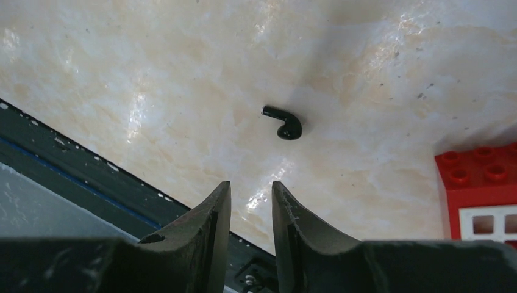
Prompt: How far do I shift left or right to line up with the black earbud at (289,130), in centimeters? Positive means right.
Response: +2.5

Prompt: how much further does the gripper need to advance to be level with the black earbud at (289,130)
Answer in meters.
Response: 0.045

